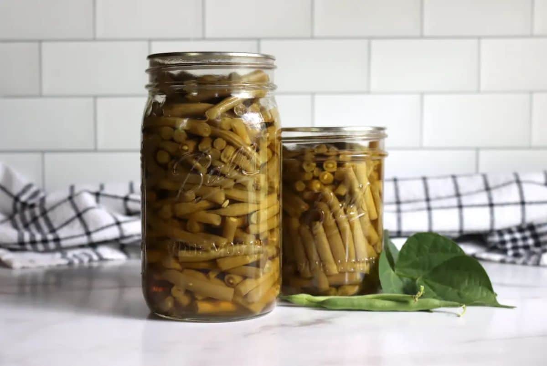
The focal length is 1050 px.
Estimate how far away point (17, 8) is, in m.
1.070
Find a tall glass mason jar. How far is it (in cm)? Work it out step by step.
Location: (211, 185)
Edge pixels: (208, 52), (211, 319)
Apparent span = √((211 - 208)² + (319 - 52)²) = 267 px
True span ≈ 17.8 cm
Depth = focal length · true span / apparent span = 1050 · 17.8 / 267 = 70.0 cm
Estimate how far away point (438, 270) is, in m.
0.754
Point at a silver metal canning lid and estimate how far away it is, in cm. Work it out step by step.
Location: (211, 60)
Edge pixels: (147, 59), (274, 60)
Apparent span = √((274 - 147)² + (60 - 59)²) = 127 px
True span ≈ 8.5 cm
Depth = focal length · true span / apparent span = 1050 · 8.5 / 127 = 70.3 cm
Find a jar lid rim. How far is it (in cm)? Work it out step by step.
Location: (209, 54)
Edge pixels: (149, 54), (274, 56)
Apparent span = √((274 - 149)² + (56 - 54)²) = 125 px
True span ≈ 8.3 cm
Depth = focal length · true span / apparent span = 1050 · 8.3 / 125 = 69.7 cm
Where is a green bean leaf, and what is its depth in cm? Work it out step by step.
Location: (459, 283)
Edge pixels: (401, 251), (512, 306)
Apparent span = √((512 - 401)² + (306 - 251)²) = 124 px
True span ≈ 8.8 cm
Depth = focal length · true span / apparent span = 1050 · 8.8 / 124 = 74.5 cm
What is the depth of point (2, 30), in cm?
107.4
